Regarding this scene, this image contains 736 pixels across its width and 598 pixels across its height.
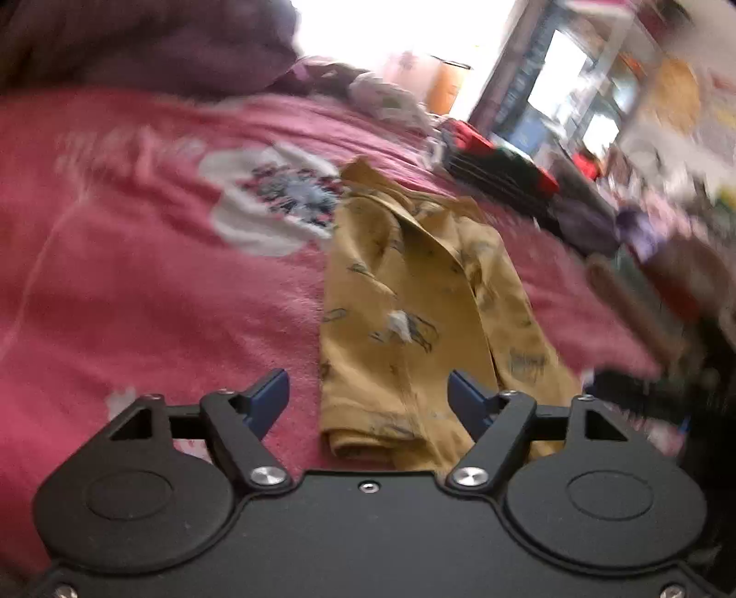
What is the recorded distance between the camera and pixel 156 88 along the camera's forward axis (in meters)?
0.439

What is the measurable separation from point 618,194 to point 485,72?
4.429 feet

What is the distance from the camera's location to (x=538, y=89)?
5.761ft

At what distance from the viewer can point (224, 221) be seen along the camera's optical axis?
0.830ft

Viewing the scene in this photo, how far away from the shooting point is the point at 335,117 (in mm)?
640

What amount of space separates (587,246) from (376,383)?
0.569 m

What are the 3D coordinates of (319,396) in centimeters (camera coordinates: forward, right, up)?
(18.4, -2.9, -5.5)

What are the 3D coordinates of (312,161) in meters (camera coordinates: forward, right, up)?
(0.391, -0.071, 0.166)

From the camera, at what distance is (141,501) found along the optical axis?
44 millimetres

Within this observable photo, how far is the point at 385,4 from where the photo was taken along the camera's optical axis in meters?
2.410

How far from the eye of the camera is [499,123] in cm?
199.7

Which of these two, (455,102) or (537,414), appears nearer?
(537,414)

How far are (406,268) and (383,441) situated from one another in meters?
0.160

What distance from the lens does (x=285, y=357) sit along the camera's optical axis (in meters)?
0.194

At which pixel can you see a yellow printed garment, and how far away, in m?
(413, 313), 0.260 m

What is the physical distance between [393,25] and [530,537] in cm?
373.1

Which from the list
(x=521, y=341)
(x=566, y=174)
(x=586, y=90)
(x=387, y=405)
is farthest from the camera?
(x=586, y=90)

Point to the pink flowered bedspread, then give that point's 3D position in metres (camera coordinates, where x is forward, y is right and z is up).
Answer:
[138,285], at (0.180, -0.146, 0.007)
